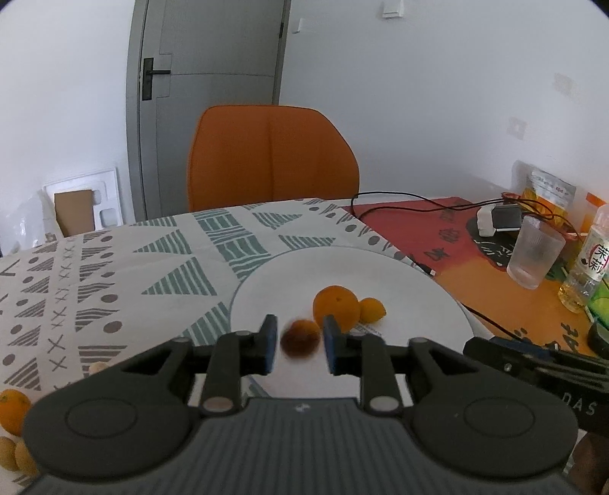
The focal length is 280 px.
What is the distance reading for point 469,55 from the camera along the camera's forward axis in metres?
0.565

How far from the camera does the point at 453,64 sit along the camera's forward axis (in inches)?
24.58

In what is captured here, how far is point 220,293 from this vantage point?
0.891 feet

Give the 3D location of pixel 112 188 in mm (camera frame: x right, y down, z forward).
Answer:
(-1027, -359, 1254)

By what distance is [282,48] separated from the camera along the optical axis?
134.2 cm

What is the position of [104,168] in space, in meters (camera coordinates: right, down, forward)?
(-1.056, -0.462, 1.198)

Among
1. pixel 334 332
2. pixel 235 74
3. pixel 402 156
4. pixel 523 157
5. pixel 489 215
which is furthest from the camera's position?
pixel 235 74

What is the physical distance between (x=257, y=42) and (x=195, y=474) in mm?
1761

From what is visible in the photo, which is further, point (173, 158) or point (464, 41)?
point (173, 158)

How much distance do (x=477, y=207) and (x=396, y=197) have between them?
25.5 cm

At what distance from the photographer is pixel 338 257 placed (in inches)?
11.66

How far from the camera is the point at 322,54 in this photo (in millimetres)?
1107

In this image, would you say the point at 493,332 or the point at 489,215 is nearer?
the point at 493,332

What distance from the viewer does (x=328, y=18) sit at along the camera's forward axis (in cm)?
99.2

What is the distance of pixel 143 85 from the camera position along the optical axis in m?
1.090

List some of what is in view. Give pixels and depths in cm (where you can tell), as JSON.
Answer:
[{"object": "small blurred orange-brown fruit", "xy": [300, 338], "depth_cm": 13.3}, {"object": "round white ceramic plate", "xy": [419, 305], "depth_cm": 26.0}, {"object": "patterned tablecloth", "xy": [114, 274], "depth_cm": 27.0}, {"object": "large smooth orange", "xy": [335, 307]}, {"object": "small yellow-orange kumquat", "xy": [372, 310], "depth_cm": 24.5}]

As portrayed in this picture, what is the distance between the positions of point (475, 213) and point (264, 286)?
2.019 feet

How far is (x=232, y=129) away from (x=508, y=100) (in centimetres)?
73.8
